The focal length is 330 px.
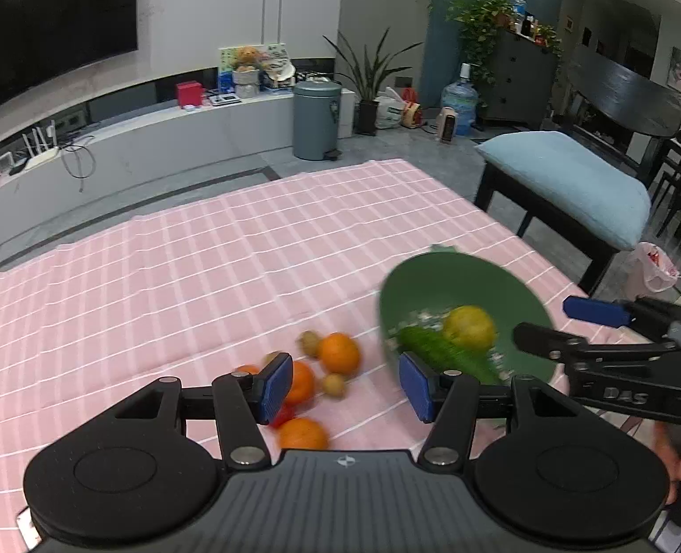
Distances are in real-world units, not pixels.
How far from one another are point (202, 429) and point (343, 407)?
143 mm

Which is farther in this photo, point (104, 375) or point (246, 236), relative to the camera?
point (246, 236)

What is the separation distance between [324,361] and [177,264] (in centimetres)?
27.2

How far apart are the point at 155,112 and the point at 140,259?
1.46 metres

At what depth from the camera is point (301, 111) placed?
151.1 cm

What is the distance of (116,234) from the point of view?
485 mm

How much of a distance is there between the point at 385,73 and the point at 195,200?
4.449 ft

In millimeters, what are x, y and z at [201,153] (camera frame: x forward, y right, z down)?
(1530, -725, -641)

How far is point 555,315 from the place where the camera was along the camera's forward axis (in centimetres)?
41.6

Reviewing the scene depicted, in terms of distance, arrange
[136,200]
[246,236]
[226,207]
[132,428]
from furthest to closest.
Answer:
[136,200] → [226,207] → [246,236] → [132,428]

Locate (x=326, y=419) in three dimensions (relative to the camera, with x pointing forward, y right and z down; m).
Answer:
(0.298, -0.014, 0.138)

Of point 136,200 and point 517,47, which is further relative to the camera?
point 517,47

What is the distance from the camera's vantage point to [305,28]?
1555mm

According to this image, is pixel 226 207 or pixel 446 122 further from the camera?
pixel 446 122

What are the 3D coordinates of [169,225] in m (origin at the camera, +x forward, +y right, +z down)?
(0.510, -0.294, -0.088)

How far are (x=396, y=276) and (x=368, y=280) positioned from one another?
0.10m

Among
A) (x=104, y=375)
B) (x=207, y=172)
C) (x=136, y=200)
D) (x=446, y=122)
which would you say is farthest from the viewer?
(x=446, y=122)

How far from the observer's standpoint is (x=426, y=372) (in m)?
0.11

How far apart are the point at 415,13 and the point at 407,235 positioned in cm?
223.2

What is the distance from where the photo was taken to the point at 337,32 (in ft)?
5.40

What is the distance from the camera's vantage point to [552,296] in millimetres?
446

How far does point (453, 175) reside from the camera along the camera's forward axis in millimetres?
1735

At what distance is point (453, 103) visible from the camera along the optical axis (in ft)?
6.83
